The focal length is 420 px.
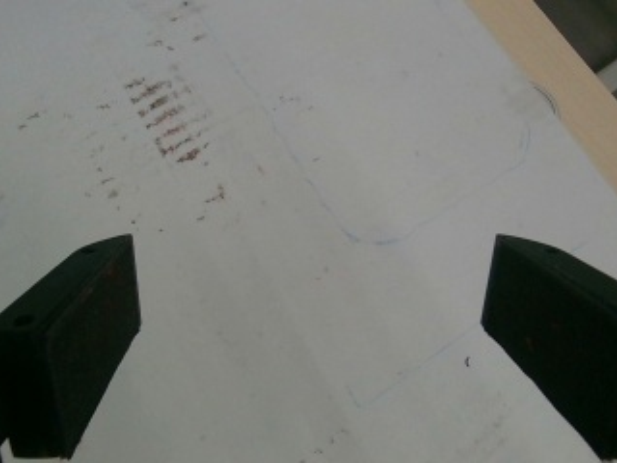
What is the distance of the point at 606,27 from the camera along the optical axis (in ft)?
4.487

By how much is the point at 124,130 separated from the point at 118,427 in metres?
0.182

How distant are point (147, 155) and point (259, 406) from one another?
0.562 ft

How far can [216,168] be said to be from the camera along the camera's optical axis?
274 mm

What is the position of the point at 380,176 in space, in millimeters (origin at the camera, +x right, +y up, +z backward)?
(49, 38, -297)

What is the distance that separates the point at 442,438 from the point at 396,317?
75 millimetres

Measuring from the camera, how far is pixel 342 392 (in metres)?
0.251

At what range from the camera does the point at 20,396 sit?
6.1 cm

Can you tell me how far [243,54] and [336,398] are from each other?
9.54 inches

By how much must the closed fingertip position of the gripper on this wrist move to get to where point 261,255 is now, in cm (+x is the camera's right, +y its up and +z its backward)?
(-2.9, -0.9, -15.1)

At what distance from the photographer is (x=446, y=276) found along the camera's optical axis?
285 millimetres

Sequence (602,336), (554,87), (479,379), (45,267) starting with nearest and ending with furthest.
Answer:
(602,336)
(45,267)
(479,379)
(554,87)

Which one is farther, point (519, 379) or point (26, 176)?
point (519, 379)

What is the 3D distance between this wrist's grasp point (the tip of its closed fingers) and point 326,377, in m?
0.161

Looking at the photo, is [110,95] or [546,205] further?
[546,205]

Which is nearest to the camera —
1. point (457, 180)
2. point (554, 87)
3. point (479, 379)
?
point (479, 379)

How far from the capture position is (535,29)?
0.395 meters

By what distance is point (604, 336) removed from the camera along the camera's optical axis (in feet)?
0.234

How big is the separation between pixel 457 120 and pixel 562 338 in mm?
271

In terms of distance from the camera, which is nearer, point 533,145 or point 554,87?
point 533,145

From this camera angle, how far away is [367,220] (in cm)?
28.5

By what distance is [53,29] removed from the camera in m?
0.279

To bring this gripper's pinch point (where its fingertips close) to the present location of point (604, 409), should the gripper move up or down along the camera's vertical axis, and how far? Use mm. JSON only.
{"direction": "down", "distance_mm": 23}

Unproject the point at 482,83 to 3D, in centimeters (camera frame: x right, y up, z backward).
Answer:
(13.5, 11.5, -33.8)

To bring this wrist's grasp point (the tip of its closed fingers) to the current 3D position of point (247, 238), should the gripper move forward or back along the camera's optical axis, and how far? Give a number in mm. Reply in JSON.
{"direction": "forward", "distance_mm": 152}

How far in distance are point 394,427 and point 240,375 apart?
0.315ft

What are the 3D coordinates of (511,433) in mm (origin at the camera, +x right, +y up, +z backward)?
(123, -123, -265)
